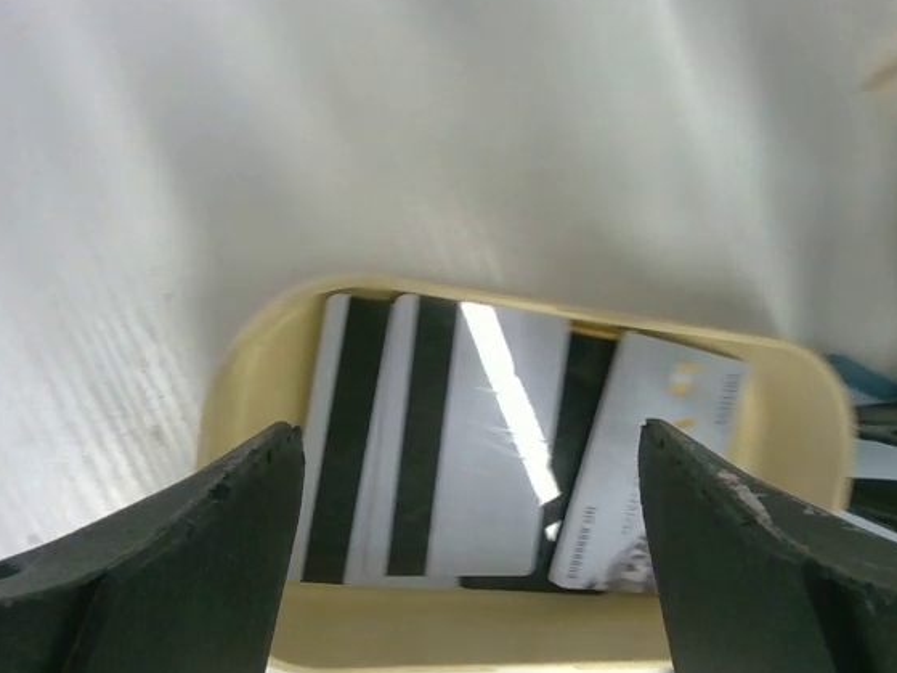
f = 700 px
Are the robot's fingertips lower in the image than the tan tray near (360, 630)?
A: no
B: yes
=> A: no
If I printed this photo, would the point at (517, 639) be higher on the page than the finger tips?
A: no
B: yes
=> A: no
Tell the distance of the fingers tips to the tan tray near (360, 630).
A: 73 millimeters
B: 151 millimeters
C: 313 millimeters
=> A: 73 millimeters
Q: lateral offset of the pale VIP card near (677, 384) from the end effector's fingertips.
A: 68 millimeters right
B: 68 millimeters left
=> A: 68 millimeters right
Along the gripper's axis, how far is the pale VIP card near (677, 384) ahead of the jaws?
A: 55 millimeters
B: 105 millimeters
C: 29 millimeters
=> A: 55 millimeters
